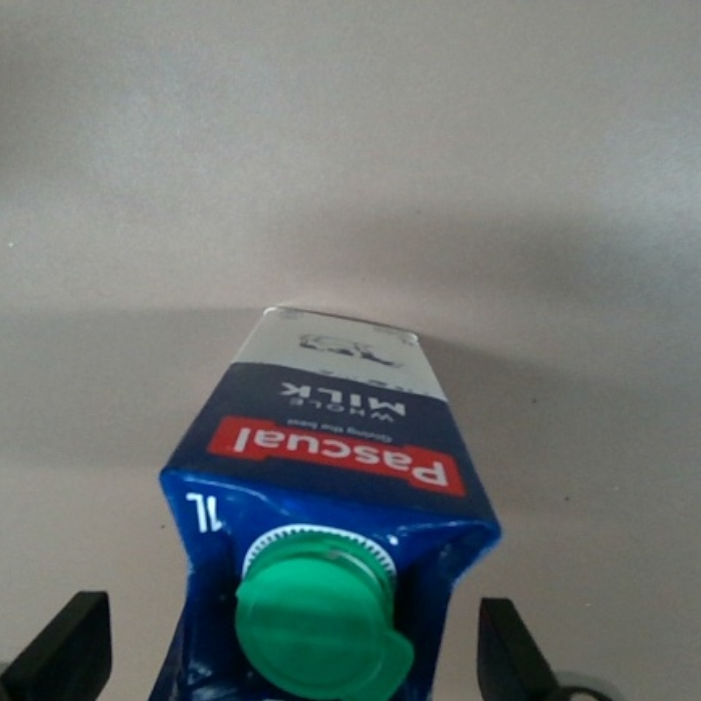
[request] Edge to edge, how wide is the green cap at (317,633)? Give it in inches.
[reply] 1.4
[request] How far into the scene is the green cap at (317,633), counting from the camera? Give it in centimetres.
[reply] 11.7
